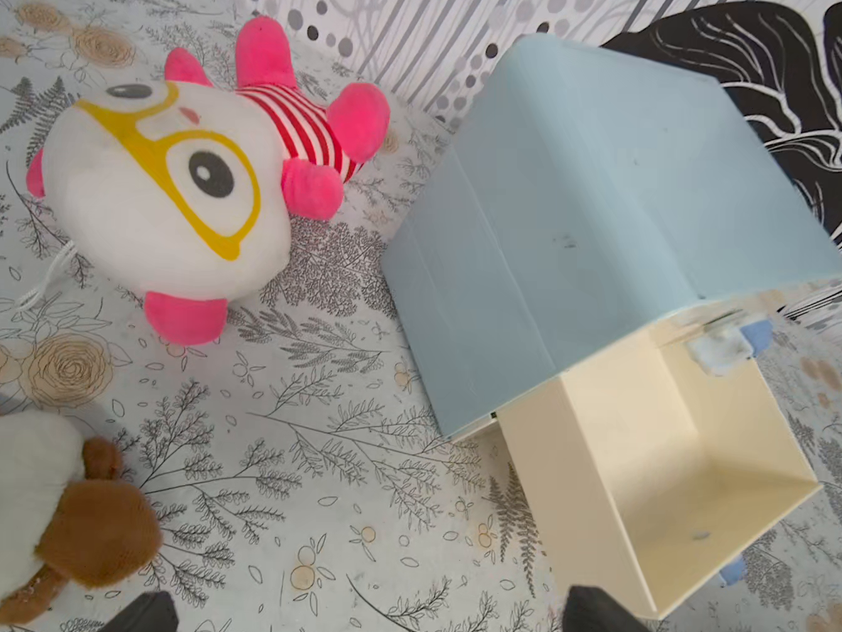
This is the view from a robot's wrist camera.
Is the plush toy seen at (x=23, y=514) sitting left or right of the fingertips? -> left
What is the remaining forward travel for the fingers to reach the plush toy seen at (x=23, y=514)? -> 5.9 centimeters
